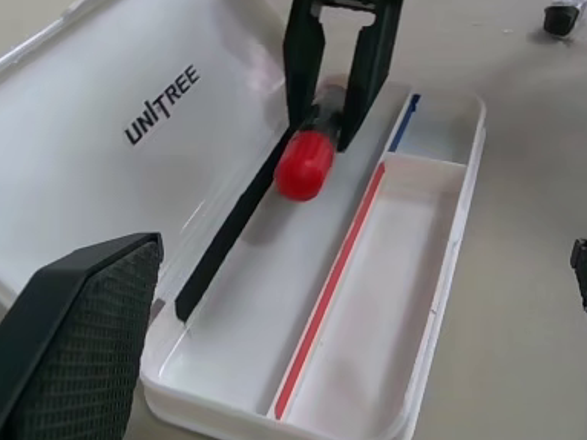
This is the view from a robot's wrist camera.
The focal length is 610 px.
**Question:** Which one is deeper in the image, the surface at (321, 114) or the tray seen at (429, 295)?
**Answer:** The surface at (321, 114).

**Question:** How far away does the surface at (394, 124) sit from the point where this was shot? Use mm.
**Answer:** Roughly 304 mm.

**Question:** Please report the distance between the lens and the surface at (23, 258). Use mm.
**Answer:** 199 mm from the camera.

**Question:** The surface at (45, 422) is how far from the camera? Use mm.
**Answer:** About 64 mm from the camera.

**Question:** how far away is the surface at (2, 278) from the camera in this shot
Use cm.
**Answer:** That's 19.1 cm.

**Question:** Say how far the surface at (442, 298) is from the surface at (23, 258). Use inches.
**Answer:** Somewhere around 5.7 in.

